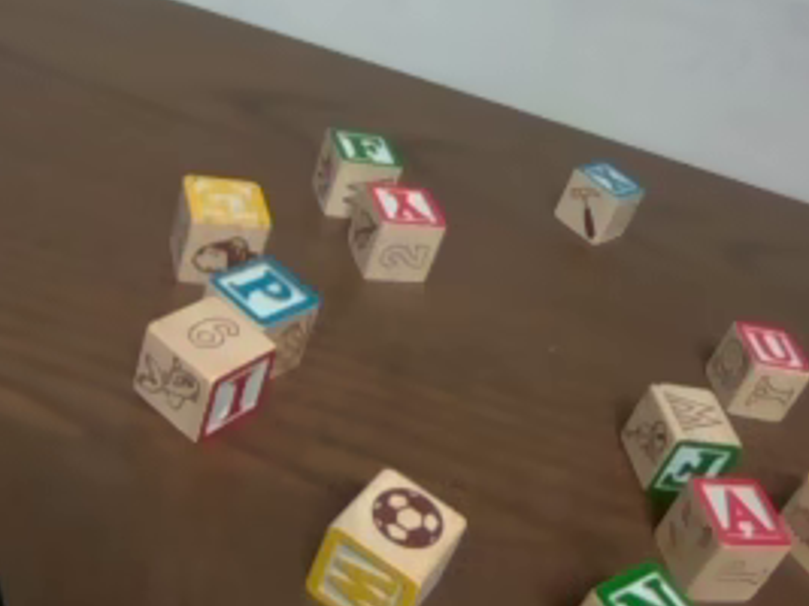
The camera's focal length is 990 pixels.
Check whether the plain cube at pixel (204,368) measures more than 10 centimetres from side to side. no
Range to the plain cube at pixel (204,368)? approx. 30.0 centimetres
